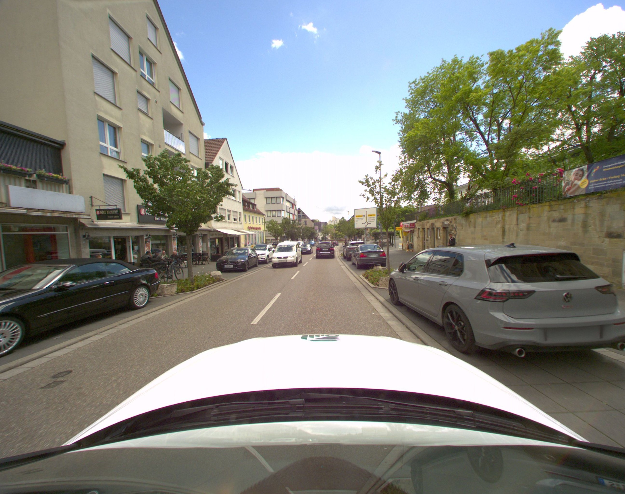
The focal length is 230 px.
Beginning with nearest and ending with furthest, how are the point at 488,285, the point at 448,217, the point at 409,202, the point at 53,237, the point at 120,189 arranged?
the point at 488,285
the point at 53,237
the point at 120,189
the point at 448,217
the point at 409,202

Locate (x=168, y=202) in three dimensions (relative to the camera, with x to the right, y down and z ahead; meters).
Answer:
(-5.97, -1.70, 9.44)

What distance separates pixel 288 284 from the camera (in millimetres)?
9189

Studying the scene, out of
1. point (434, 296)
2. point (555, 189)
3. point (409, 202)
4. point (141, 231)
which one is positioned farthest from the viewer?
point (409, 202)

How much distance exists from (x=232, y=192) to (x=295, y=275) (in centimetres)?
478

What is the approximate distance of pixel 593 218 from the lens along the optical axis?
672 centimetres

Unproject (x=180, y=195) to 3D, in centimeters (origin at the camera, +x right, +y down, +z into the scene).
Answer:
(-574, -207, 983)

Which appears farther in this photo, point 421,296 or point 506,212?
point 506,212

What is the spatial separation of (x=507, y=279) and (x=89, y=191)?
15.1 meters

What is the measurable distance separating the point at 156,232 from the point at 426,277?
16.3 meters

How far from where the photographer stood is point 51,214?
8.60m

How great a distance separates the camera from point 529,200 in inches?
370

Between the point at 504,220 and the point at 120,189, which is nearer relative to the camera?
the point at 504,220

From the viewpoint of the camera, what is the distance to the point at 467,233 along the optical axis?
45.7 ft

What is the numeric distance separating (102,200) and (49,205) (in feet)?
8.37

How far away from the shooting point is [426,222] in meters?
21.5

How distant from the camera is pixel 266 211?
65.9 metres

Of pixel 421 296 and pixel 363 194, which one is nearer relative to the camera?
pixel 421 296

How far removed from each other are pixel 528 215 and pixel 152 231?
760 inches

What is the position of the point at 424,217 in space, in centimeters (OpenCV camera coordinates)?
(1020, -261, 2220)

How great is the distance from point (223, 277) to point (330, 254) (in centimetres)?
1315

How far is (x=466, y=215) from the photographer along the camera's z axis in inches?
549

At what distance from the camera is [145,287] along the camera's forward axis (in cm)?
653
